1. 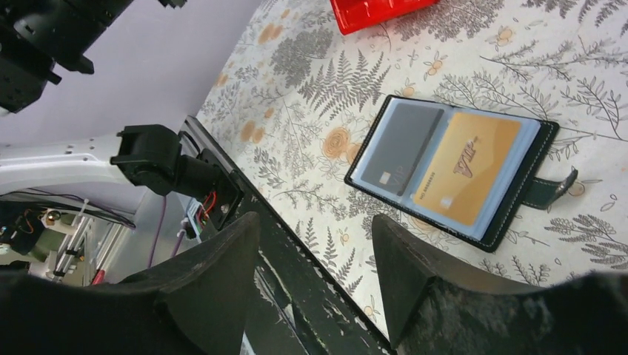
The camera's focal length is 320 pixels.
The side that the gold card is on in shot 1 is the right.
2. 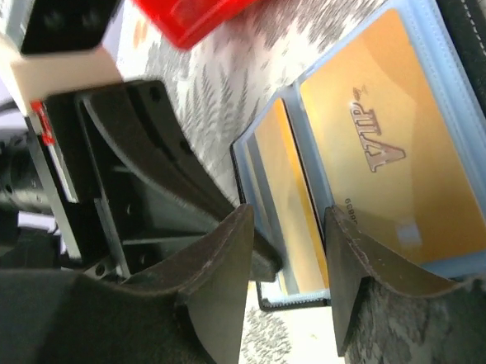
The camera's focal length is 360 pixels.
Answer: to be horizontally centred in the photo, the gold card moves left.
